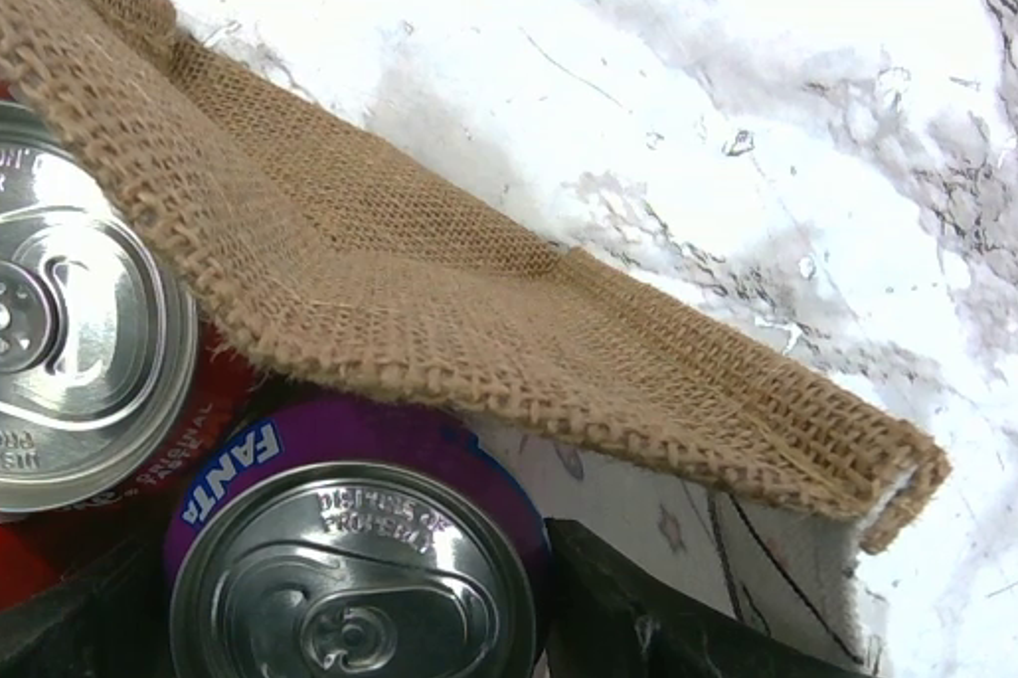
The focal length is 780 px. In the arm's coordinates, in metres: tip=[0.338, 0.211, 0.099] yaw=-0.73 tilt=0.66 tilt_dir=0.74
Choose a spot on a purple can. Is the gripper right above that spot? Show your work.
Purple can: pixel (329, 554)
Where the gripper would land: (365, 531)
Offset right in the image ≈ -0.006 m
Offset up in the image ≈ 0.013 m, ignoring height (the point only appears below the landing spot because of the viewpoint)
Image right, in the arm's axes = (cos(yaw), sin(yaw)) = (cos(-0.73), sin(-0.73)) = (0.745, -0.667)
Image up, in the arm's axes = (-sin(yaw), cos(yaw)) = (0.667, 0.745)
Move = offset right × image right + offset up × image up = -0.006 × (0.745, -0.667) + 0.013 × (0.667, 0.745) = (0.004, 0.014) m
New position = tip + move = (0.338, 0.211) + (0.004, 0.014) = (0.342, 0.225) m
Distance to move = √(0.004² + 0.014²) = 0.015 m
Lined up (within 0.02 m)? 0.015 < 0.02, so yes
